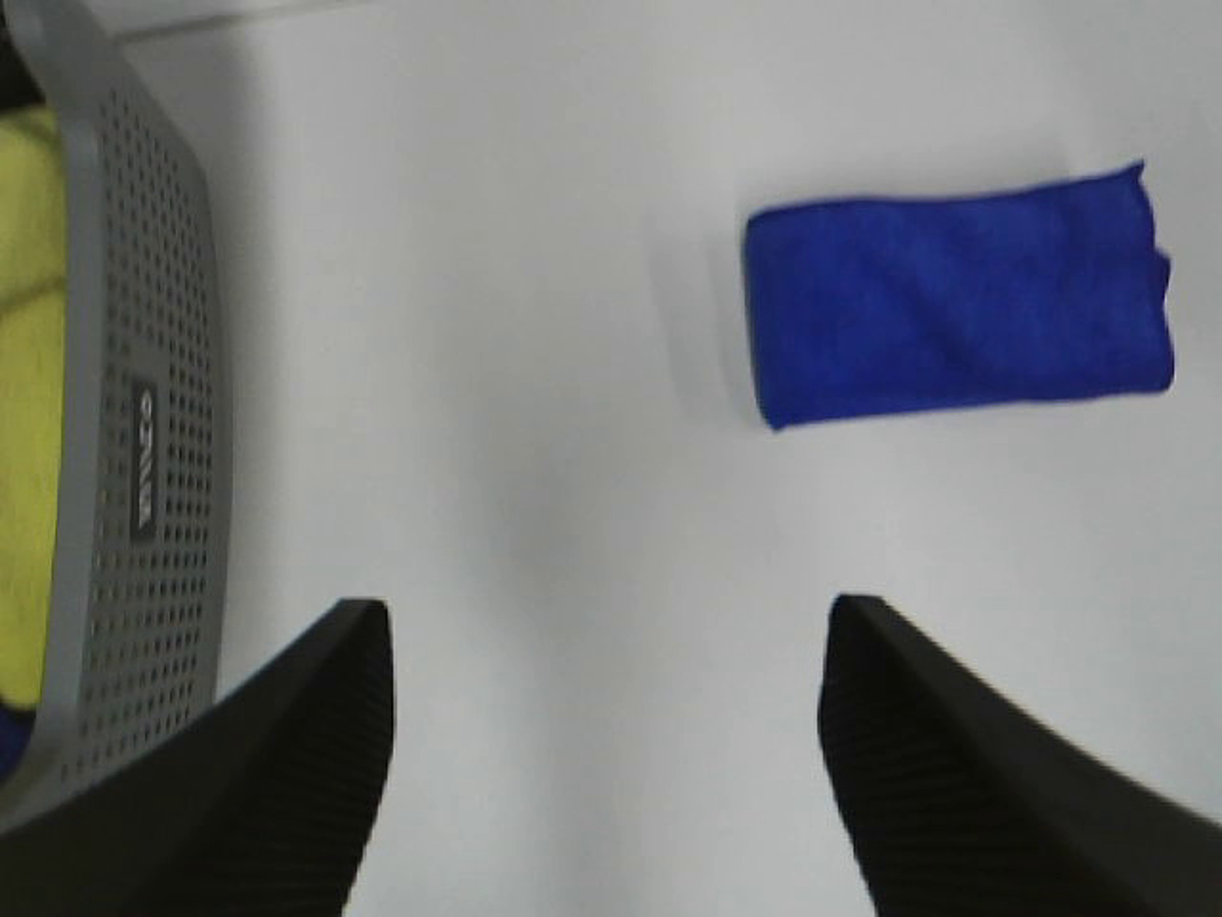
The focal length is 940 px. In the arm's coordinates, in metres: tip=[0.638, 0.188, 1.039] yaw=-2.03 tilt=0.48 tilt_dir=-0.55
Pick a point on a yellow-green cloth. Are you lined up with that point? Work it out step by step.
Yellow-green cloth: pixel (29, 383)
Spot straight below the gripper: (557, 562)
Error right in the image ≈ -0.173 m
Error up in the image ≈ 0.059 m
Image right, in the arm's axes = (cos(yaw), sin(yaw)) = (cos(-2.03), sin(-2.03)) = (-0.443, -0.896)
Image up, in the arm's axes = (-sin(yaw), cos(yaw)) = (0.896, -0.443)
Move = error right × image right + error up × image up = -0.173 × (-0.443, -0.896) + 0.059 × (0.896, -0.443) = (0.130, 0.129) m
Target = tip + move = (0.638, 0.188) + (0.130, 0.129) = (0.768, 0.317) m
Length of the move = √(0.130² + 0.129²) = 0.183 m
Lined up (within 0.02 m)? 0.183 ≥ 0.02, so no
